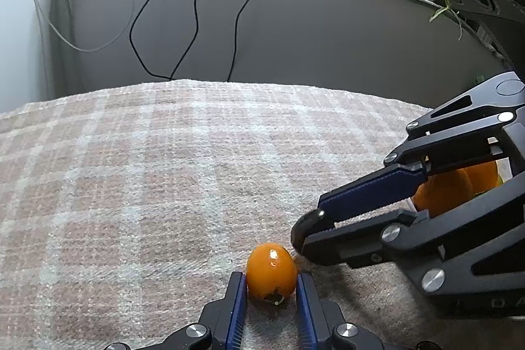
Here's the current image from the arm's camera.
1. Suppose an object were set at the exact midpoint of the small orange egg-shaped fruit at (270, 275) and the oranges. Would it show up right of the small orange egg-shaped fruit at (270, 275) in the image? Format: JSON
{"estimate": "yes"}
2. If this photo were rotated 90 degrees counterclockwise, would the oranges end up nearer the bottom or top? Format: JSON
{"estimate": "top"}
